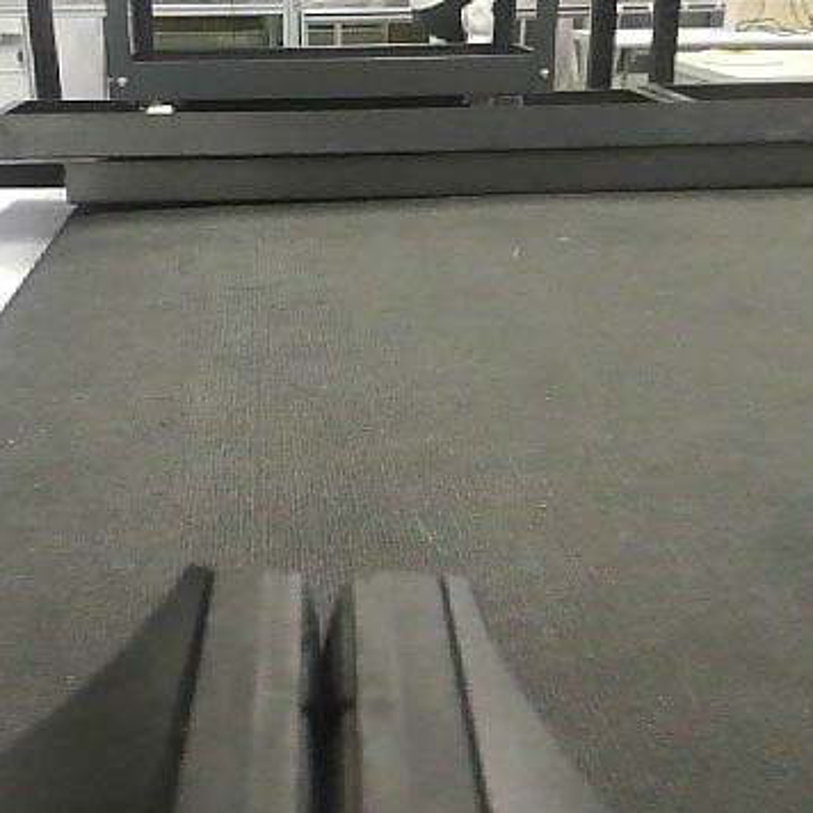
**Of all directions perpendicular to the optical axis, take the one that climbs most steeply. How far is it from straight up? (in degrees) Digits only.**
22

